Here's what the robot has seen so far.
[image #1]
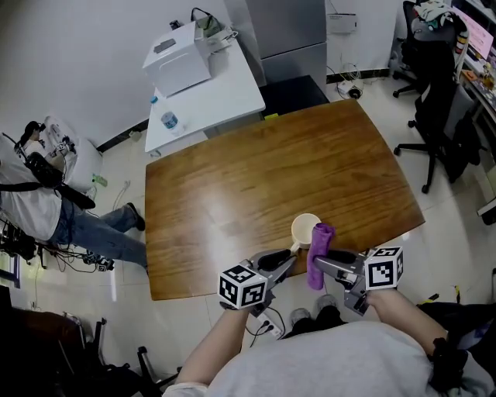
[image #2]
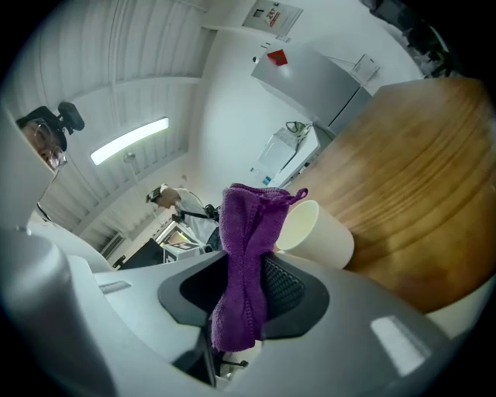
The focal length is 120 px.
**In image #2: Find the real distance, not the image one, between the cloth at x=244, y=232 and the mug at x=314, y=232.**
9.1 centimeters or so.

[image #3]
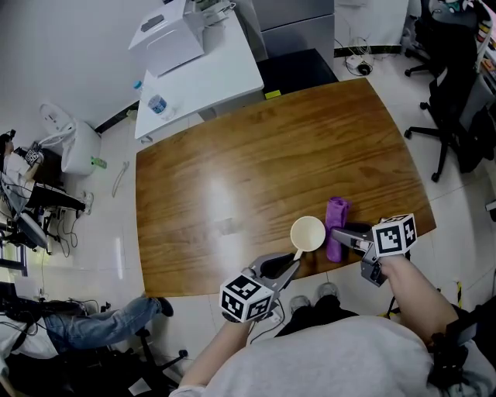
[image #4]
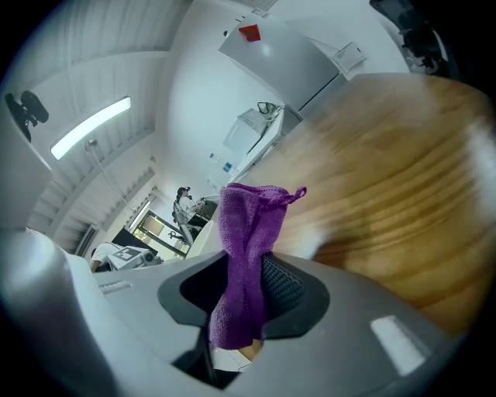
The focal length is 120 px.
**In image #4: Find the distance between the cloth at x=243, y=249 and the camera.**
Maybe 10.1 centimeters.

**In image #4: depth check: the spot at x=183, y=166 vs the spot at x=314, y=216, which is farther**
The spot at x=183, y=166 sits farther back.

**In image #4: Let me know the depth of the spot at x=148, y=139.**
Roughly 231.3 centimeters.

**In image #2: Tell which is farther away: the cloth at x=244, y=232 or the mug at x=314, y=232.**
The mug.

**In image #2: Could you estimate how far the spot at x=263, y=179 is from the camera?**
Roughly 85.7 centimeters.

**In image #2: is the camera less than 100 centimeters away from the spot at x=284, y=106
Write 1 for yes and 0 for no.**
0

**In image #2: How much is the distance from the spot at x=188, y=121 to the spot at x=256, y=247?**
I'd say 311.4 centimeters.

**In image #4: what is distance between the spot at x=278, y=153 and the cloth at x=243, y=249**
About 37.9 centimeters.

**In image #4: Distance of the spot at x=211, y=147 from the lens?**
Roughly 214.6 centimeters.

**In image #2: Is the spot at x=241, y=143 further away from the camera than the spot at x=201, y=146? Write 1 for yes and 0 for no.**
0

